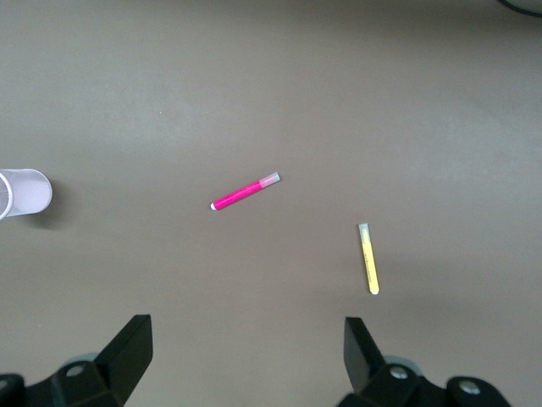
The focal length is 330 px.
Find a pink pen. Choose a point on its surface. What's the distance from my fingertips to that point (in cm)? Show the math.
Where the fingertips would meet: at (251, 324), depth ≈ 16.4 cm
Pink pen: at (269, 180), depth ≈ 58.7 cm
Forward = object depth - fingertip depth = 58.7 - 16.4 = 42.3 cm
Right of the fingertips ≈ 0.5 cm
Down from the fingertips ≈ -10.4 cm
Straight-line distance = √(forward² + right² + down²) = √(42.3² + 0.5² + (-10.4)²) = 43.6 cm
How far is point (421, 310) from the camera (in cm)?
60.6
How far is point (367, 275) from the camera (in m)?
0.601
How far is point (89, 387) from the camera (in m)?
0.099
